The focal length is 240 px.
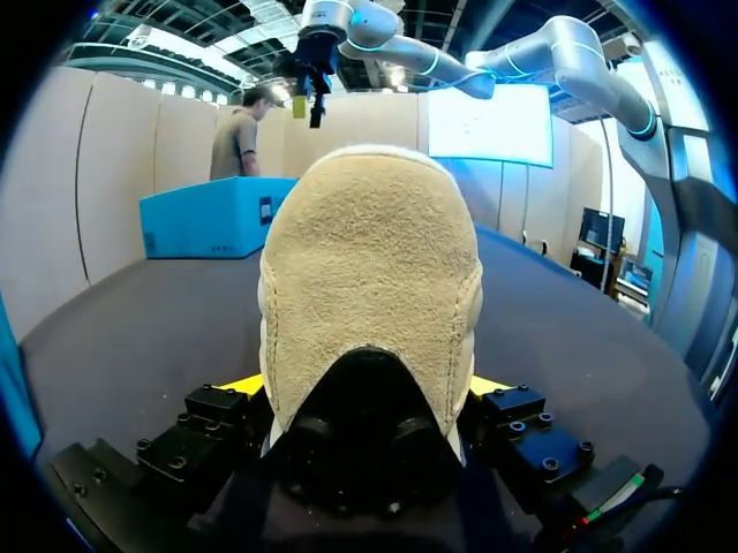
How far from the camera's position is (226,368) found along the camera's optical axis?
0.14 meters

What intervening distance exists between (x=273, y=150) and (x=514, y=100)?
237.9cm

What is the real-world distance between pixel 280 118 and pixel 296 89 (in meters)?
2.60

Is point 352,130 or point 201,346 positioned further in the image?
point 352,130

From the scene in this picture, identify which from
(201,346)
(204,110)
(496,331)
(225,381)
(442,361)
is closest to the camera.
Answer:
(442,361)

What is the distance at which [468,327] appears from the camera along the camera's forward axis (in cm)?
6.1

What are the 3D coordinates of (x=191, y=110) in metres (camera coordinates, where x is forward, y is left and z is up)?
(1.363, 1.598, 1.581)

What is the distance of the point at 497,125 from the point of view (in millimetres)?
1321

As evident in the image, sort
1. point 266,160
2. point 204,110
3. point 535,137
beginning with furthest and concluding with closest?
1. point 266,160
2. point 204,110
3. point 535,137

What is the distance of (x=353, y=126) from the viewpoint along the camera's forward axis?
2077 mm

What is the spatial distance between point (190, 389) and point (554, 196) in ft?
8.57

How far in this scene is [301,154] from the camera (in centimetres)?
233.0

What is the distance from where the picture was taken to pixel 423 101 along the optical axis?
1802 mm

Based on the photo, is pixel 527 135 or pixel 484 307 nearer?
pixel 484 307

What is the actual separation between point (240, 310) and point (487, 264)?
1.260ft

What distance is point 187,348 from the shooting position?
0.511ft

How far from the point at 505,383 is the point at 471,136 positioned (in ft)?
6.42

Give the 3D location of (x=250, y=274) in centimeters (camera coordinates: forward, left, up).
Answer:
(31.5, 16.2, 1.1)

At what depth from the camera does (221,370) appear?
0.463ft

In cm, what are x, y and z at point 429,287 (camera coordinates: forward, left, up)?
(5.6, -1.5, -0.1)

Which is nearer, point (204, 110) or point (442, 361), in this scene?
point (442, 361)

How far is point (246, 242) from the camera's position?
15.31 inches

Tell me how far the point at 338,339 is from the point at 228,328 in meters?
0.18
